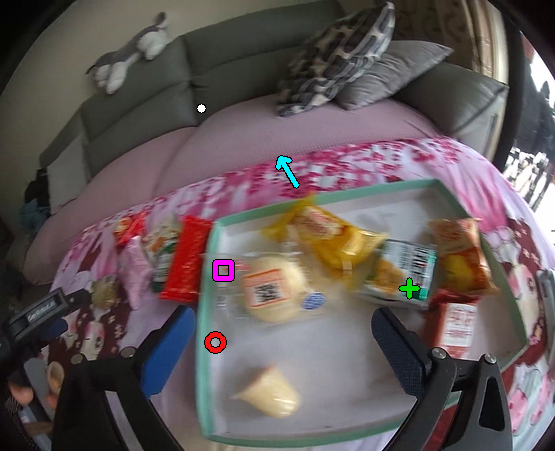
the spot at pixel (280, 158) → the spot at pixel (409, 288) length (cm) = 31.5
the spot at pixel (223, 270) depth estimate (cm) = 17.1
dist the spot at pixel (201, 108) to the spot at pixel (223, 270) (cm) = 91.9
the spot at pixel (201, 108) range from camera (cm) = 76.5
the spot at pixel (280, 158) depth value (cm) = 37.2
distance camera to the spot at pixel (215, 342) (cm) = 17.9
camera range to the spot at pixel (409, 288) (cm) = 14.6
